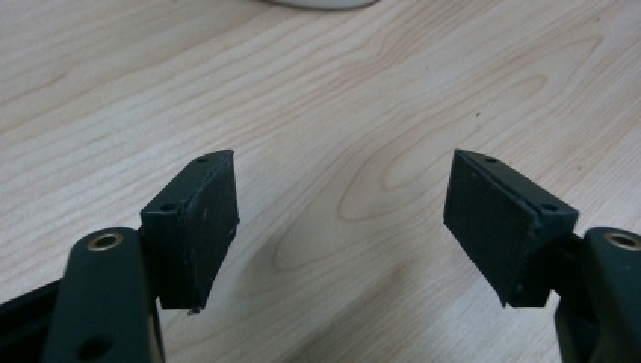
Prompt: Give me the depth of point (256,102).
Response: about 147 mm

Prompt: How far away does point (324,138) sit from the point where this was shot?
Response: about 140 mm

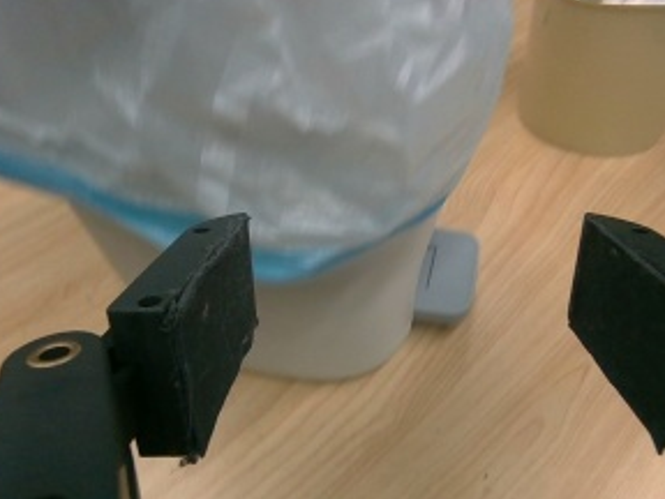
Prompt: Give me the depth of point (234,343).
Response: about 97 mm

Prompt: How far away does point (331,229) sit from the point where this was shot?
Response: about 165 mm

